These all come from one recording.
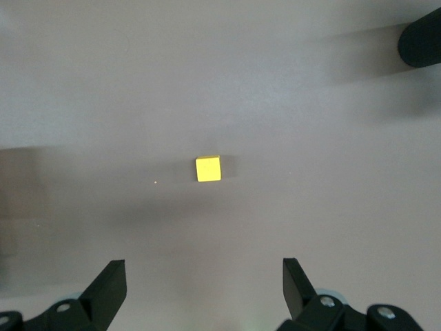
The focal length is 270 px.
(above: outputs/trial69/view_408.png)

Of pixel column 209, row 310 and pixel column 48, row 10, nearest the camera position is pixel column 48, row 10.
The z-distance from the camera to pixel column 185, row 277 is 0.663 metres.
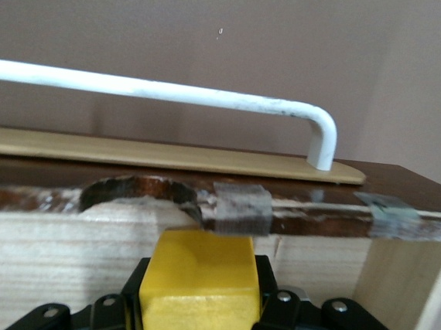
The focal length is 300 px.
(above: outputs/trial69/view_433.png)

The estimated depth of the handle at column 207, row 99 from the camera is 0.123 metres.
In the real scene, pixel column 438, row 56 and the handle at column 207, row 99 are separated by 0.284 metres, point to point.
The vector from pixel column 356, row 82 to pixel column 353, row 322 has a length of 0.245 metres.
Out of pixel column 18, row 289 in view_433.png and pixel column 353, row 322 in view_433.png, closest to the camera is pixel column 353, row 322 in view_433.png.
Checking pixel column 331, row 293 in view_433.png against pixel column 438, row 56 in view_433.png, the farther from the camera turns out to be pixel column 438, row 56 in view_433.png.
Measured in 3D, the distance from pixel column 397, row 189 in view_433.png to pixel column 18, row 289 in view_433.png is 0.206 metres.
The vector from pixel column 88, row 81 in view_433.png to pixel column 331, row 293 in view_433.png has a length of 0.193 metres.
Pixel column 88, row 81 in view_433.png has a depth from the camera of 0.114 metres.
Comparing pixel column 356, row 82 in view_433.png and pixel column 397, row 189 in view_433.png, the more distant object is pixel column 356, row 82 in view_433.png.
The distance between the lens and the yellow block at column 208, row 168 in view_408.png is 0.563 metres.
